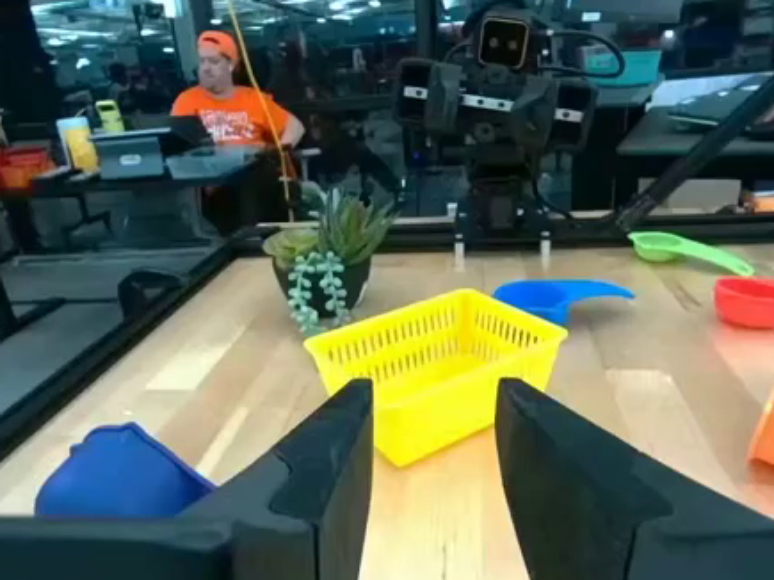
Determine the left-right offset of the basket seen at 435,349 from the fingertips.
Answer:
0.034 metres to the right, more or less.
How deep is the basket seen at 435,349 relative to the fingertips, in the gripper's pointing direction?
Answer:
Still 0.332 metres.
